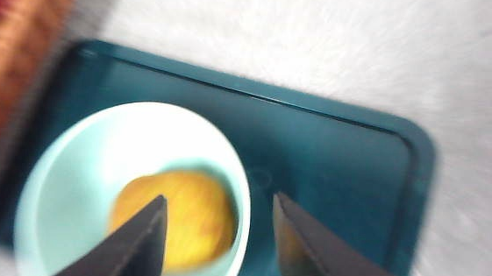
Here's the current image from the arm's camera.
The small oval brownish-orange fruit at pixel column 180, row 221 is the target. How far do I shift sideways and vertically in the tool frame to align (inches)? Move the gripper 0.8 inches to the left and 2.1 inches down.
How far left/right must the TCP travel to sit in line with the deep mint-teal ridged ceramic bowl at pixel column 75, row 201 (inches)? About 3.3 inches to the left.
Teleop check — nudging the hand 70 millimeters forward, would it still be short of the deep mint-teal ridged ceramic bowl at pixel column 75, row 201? Yes.
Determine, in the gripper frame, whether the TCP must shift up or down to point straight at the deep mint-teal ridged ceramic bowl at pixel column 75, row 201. For pointing at the deep mint-teal ridged ceramic bowl at pixel column 75, row 201, the required vertical shift in the end effector's frame is down.
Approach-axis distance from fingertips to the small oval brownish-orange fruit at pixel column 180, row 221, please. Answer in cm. Close to 6.6 centimeters.
